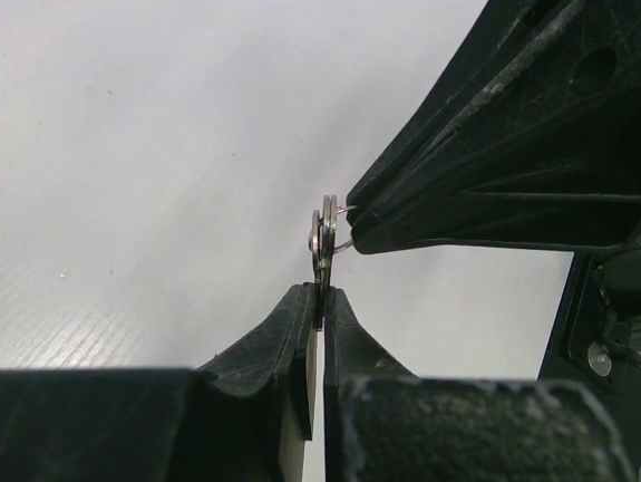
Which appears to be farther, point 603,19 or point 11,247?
point 11,247

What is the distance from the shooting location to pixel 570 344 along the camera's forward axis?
366mm

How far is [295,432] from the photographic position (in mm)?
83

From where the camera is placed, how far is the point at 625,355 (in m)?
0.392

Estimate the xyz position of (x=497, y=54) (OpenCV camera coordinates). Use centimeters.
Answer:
(4.1, -4.3, 9.8)

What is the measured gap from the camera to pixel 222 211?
283 millimetres

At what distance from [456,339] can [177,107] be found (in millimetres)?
259

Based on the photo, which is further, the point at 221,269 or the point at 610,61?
the point at 221,269

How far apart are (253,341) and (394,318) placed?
23.0 centimetres

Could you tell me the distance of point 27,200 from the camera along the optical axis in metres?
0.241

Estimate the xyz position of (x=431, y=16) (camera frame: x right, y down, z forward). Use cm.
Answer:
(11.0, -22.2, 42.7)

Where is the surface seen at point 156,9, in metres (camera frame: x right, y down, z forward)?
(-0.114, -0.161, 0.306)

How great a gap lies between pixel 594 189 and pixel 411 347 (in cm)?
22.3

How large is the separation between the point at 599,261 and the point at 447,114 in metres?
0.377

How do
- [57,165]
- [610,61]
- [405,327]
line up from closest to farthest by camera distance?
1. [610,61]
2. [57,165]
3. [405,327]

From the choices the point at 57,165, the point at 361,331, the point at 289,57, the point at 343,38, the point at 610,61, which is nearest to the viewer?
the point at 610,61

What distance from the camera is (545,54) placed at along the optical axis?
0.290ft

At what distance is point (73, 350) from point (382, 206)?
0.193 meters

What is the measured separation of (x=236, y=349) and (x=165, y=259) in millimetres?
187

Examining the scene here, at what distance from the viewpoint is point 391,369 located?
0.252 feet

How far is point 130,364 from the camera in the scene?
0.781ft

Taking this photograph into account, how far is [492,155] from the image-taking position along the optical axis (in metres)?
0.098

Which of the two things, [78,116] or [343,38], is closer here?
[78,116]
